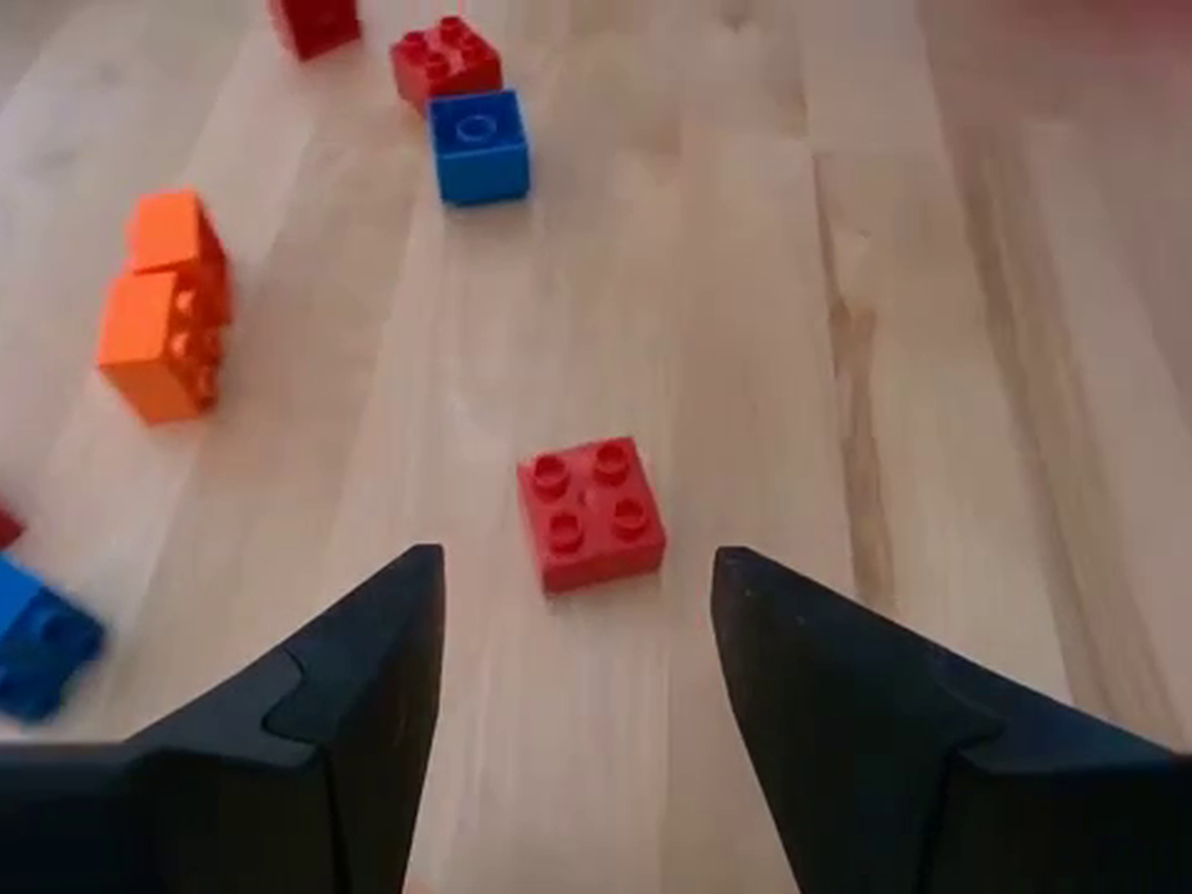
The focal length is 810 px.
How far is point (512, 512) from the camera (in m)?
0.223
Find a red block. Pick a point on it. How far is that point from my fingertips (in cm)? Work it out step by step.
Where the fingertips would meet: at (577, 597), depth ~ 11.0 cm
Red block: at (589, 517), depth ~ 20.3 cm
Forward = object depth - fingertip depth = 20.3 - 11.0 = 9.3 cm
Right of the fingertips ~ 1.2 cm
Down from the fingertips ~ -0.4 cm
Distance = sqrt(forward**2 + right**2 + down**2) = sqrt(9.3**2 + 1.2**2 + (-0.4)**2) = 9.4 cm
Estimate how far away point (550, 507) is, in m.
0.206
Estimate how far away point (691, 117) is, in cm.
30.3
